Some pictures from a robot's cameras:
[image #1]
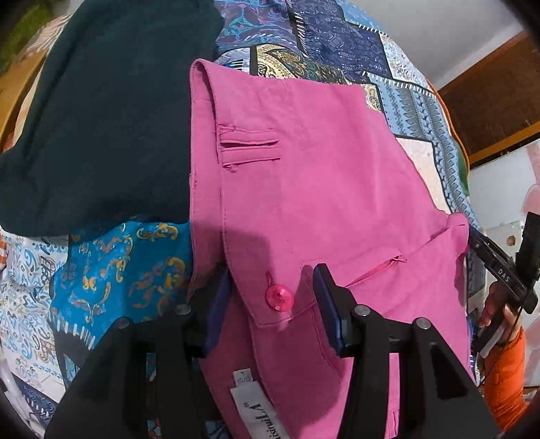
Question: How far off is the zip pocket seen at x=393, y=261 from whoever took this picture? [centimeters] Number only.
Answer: 15.3

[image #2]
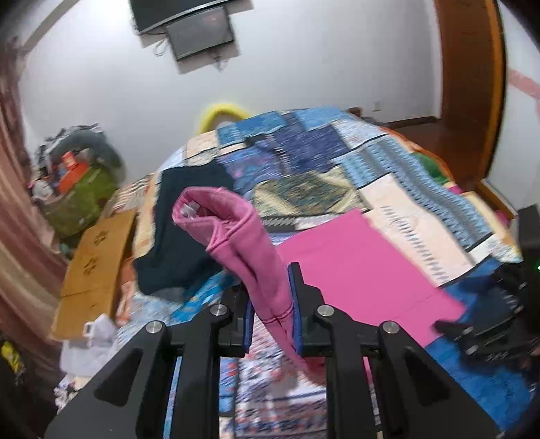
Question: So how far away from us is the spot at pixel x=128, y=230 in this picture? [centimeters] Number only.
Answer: 60.5

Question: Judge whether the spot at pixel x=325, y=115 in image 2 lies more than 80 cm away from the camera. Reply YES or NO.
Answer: NO

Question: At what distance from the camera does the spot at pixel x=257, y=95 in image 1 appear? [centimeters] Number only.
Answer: 12.9

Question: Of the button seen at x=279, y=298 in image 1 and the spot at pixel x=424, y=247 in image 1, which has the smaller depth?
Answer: button seen at x=279, y=298 in image 1

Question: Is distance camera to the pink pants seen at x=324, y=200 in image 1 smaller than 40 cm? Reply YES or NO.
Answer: YES

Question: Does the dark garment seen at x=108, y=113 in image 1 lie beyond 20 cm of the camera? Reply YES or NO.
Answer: NO

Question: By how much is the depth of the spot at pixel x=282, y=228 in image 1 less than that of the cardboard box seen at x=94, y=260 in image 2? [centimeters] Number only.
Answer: 40.4

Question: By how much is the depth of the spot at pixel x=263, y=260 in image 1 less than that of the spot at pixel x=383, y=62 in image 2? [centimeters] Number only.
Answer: 108.5

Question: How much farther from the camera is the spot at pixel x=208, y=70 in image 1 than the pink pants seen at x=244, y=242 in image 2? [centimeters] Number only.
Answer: 2.4

